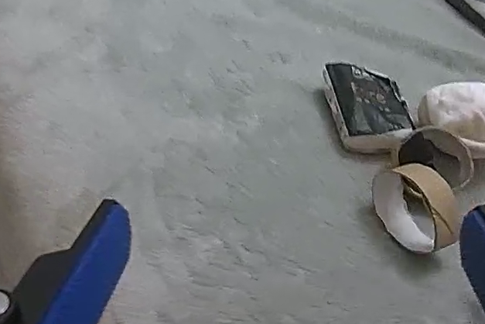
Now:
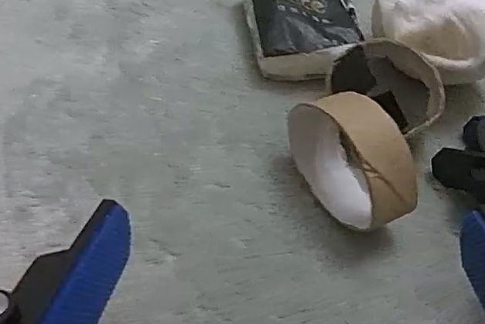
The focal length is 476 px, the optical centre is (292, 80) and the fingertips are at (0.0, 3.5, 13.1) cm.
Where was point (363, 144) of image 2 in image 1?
[431, 197]
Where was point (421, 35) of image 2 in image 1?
[457, 124]
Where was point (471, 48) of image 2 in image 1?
out of view
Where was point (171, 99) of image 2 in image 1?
[282, 162]
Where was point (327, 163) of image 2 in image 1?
[395, 210]
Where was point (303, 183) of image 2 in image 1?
[381, 224]
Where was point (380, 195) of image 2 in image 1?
[440, 230]
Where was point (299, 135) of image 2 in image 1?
[380, 191]
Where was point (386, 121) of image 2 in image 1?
[442, 182]
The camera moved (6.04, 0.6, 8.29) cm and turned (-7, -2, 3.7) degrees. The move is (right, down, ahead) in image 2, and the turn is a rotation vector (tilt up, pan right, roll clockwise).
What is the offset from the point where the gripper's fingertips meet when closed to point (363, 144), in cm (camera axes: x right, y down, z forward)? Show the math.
Match in image 1: (431, 197)
Lens distortion: too large to triangulate
Depth by eye ≈ 15.5 cm
Right of the camera = (x − centre x) × depth ÷ focal length = (363 − 292) × 15.5 ÷ 476 = 2.3 cm
Down from the camera = (y − centre y) × depth ÷ focal length = (144 − 80) × 15.5 ÷ 476 = 2.1 cm
From the fingertips = (right, down, depth) − fingertips = (2.3, 2.1, 15.5) − (0.0, 3.5, 13.1) = (2.3, -1.4, 2.4) cm
Between the fingers? no
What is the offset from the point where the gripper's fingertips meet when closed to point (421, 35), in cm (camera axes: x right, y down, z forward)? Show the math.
Match in image 1: (457, 124)
Lens distortion: too large to triangulate
Depth by eye ≈ 21.6 cm
Right of the camera ≈ 6.0 cm
Down from the camera ≈ -2.1 cm
From the fingertips = (right, down, depth) − fingertips = (6.0, -2.1, 21.6) − (0.0, 3.5, 13.1) = (6.0, -5.6, 8.5) cm
Between the fingers? no
